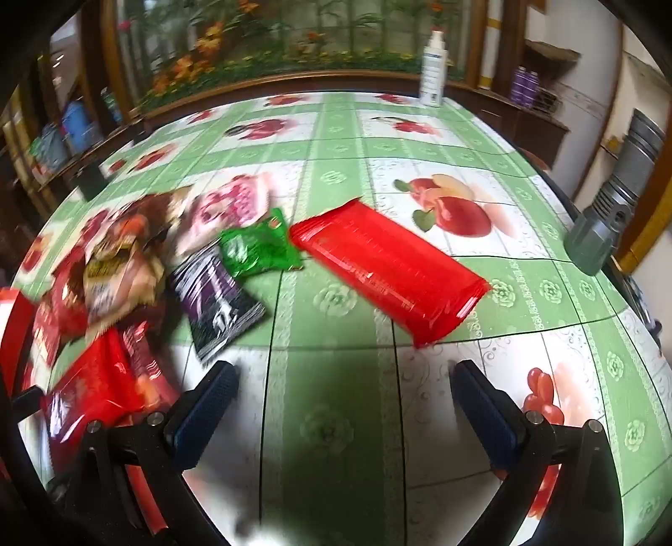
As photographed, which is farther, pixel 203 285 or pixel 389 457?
pixel 203 285

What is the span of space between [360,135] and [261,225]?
0.208 meters

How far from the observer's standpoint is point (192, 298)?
0.400 feet

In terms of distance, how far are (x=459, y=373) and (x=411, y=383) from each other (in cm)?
2.3

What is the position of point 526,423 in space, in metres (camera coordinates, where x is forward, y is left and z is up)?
(0.058, -0.058, -0.042)

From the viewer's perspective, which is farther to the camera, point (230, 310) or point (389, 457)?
point (230, 310)

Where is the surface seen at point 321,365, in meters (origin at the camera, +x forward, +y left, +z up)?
(0.117, 0.010, -0.036)

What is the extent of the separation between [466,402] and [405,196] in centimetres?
15.9

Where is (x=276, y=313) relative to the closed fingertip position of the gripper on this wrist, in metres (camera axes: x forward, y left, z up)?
(0.004, 0.036, 0.023)

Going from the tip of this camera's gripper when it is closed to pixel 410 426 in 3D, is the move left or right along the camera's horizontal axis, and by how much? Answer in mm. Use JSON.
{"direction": "right", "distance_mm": 28}

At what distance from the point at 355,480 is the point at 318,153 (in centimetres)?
27.1

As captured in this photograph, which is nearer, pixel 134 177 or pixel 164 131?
pixel 134 177

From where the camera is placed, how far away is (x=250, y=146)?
0.268m

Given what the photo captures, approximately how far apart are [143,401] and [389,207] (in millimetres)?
198

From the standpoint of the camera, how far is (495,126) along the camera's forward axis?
934 millimetres

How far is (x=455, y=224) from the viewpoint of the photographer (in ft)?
0.575

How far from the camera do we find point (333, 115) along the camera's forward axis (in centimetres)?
33.0

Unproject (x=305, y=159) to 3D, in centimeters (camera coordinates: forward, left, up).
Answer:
(23.5, 3.7, 13.0)

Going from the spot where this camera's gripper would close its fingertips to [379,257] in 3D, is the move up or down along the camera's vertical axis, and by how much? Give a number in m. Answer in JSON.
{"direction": "up", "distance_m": 0.053}

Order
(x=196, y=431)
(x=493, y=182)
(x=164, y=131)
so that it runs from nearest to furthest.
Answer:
(x=196, y=431), (x=493, y=182), (x=164, y=131)

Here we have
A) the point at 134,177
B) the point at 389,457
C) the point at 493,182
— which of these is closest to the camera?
the point at 389,457

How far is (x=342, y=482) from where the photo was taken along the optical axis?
8.5 centimetres

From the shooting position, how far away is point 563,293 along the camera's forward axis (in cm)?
13.7

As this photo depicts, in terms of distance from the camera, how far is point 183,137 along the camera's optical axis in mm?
339

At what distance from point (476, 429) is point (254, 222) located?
15.9cm

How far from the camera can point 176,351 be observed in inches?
4.64

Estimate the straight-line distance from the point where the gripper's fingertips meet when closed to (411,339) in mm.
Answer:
35
